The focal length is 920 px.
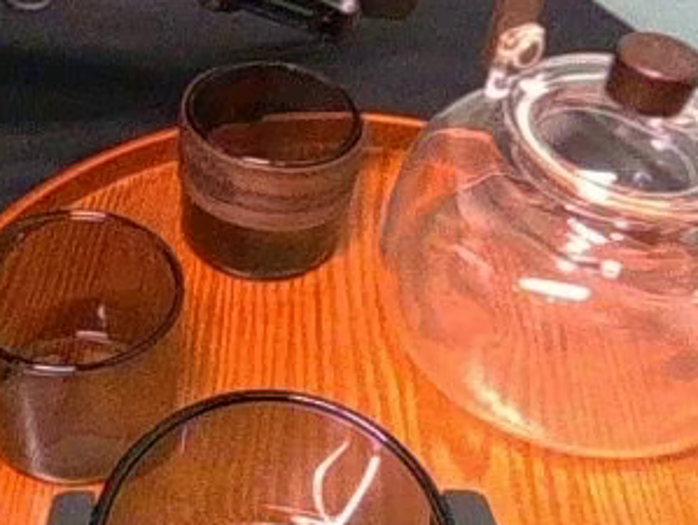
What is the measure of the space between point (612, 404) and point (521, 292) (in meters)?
0.045

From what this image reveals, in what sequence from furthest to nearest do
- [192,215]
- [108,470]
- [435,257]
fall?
1. [192,215]
2. [435,257]
3. [108,470]

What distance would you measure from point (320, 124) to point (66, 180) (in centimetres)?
10.9

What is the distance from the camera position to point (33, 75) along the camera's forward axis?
45.5 centimetres

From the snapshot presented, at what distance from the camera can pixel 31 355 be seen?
313mm

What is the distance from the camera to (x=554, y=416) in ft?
1.005

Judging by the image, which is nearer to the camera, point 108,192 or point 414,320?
point 414,320

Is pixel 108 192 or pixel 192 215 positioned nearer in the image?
pixel 192 215

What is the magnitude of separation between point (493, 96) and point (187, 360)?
0.145 m

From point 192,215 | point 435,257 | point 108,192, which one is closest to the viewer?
point 435,257

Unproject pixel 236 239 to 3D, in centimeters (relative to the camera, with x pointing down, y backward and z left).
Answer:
(-0.9, -35.0, 4.3)

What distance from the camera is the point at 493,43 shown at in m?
0.337

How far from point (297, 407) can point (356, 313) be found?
169mm

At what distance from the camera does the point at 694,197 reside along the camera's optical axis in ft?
0.939

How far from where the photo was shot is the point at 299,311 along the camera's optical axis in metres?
0.357

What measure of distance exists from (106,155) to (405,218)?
0.464 ft

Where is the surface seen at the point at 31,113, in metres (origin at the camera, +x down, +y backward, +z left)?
(-0.073, -0.431, 0.154)

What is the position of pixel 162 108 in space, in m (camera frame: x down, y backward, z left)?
(-0.077, -0.450, 0.093)

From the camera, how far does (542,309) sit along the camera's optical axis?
29.4 centimetres

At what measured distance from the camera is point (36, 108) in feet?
1.427

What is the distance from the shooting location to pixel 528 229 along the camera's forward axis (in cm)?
29.6

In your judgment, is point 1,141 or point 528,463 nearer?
point 528,463

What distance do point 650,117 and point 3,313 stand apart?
21.6 cm
